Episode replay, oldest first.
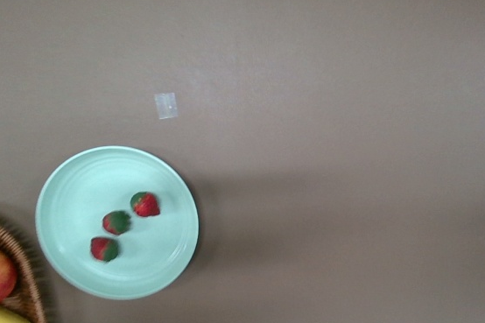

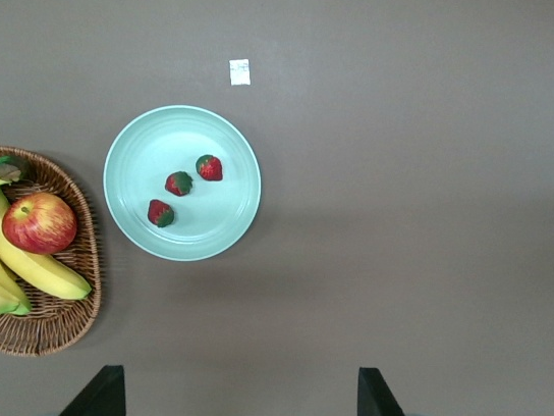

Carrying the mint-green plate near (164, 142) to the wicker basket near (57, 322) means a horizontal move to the left in the frame.
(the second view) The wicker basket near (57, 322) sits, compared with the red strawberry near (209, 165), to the left in the photo.
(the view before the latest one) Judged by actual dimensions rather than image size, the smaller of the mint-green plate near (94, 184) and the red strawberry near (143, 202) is the red strawberry.
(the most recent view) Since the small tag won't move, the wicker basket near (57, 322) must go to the right in the image to meet it.
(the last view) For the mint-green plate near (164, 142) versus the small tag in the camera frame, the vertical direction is down.
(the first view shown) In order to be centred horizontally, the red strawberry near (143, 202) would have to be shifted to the right.
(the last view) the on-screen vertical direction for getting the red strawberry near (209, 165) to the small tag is up
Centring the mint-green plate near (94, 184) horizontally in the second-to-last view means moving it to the right.
